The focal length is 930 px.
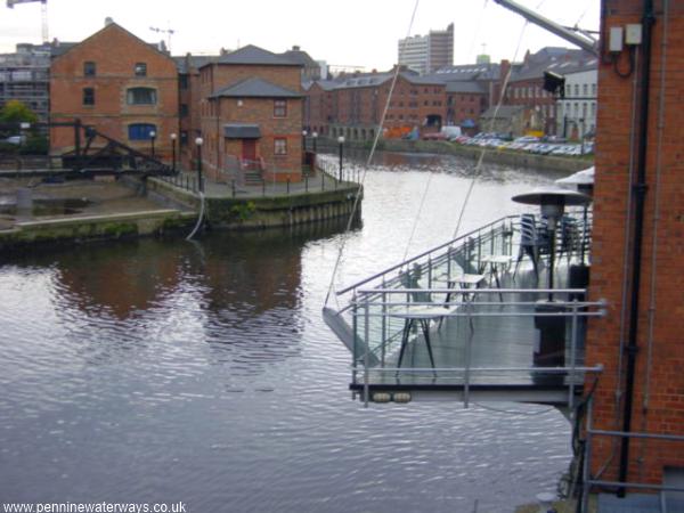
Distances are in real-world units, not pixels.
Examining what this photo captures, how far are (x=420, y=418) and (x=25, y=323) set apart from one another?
10.3 meters

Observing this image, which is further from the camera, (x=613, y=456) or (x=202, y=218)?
(x=202, y=218)

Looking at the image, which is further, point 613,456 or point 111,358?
point 111,358

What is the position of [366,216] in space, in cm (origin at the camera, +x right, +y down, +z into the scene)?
(106, -176, 4059)

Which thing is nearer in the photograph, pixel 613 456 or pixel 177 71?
pixel 613 456

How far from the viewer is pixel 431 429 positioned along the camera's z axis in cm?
1423

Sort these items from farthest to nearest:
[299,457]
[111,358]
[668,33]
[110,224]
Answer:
[110,224] → [111,358] → [299,457] → [668,33]

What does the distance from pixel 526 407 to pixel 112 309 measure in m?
11.1

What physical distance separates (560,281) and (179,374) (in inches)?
287

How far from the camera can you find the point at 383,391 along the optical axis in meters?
8.52

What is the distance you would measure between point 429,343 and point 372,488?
3.80 metres

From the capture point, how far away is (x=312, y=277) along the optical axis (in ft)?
87.6

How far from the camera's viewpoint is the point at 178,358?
17953 millimetres

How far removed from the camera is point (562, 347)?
8641 mm

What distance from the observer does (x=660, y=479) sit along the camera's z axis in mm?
7977

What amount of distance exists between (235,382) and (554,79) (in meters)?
7.94

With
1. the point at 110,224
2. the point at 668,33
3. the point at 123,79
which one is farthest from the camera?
the point at 123,79

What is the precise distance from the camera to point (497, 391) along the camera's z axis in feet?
27.7

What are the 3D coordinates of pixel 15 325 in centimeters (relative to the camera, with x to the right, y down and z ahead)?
(-718, 152, 2055)

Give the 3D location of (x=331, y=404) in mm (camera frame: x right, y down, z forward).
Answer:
(-177, 2417, 15297)

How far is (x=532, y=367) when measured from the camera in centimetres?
858

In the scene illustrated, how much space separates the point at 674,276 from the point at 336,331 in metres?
3.15

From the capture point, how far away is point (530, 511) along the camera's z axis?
9.49m
